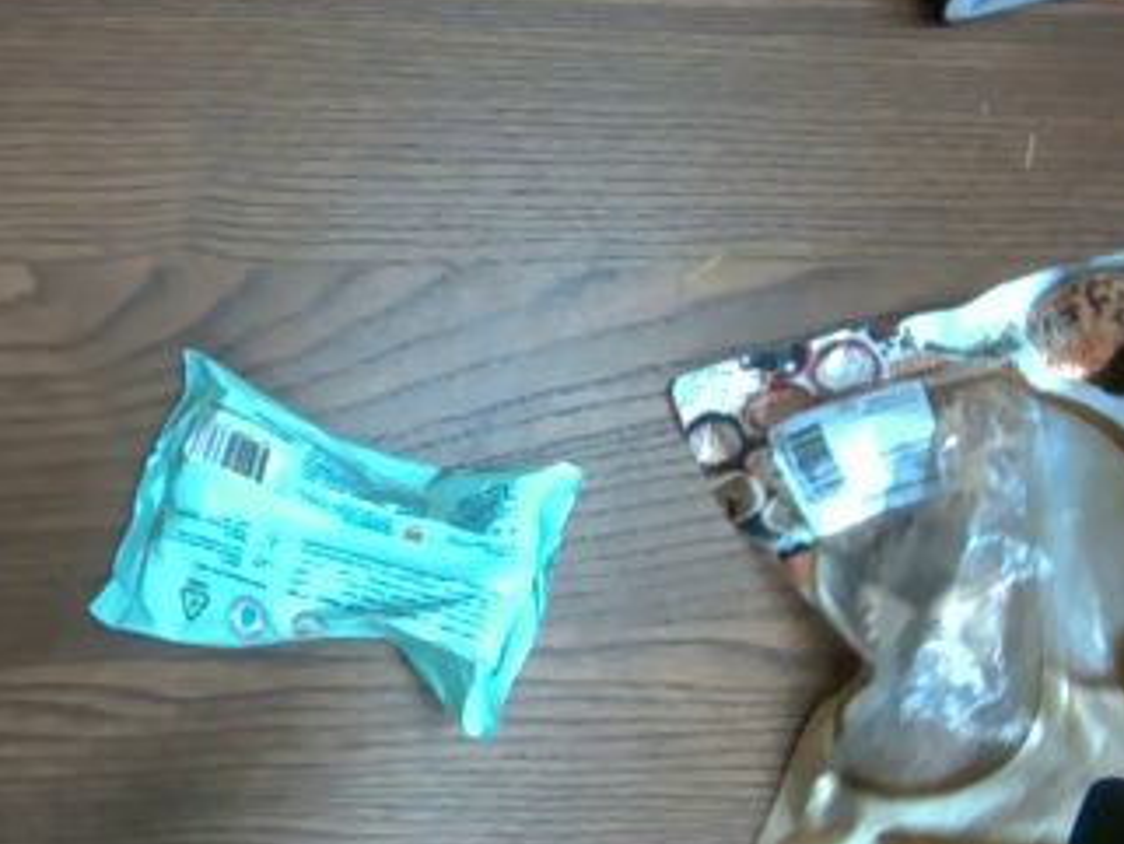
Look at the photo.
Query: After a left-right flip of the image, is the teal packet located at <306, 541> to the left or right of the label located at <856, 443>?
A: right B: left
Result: A: right
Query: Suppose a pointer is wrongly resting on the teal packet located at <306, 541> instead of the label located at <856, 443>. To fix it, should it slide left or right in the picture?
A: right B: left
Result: A: right
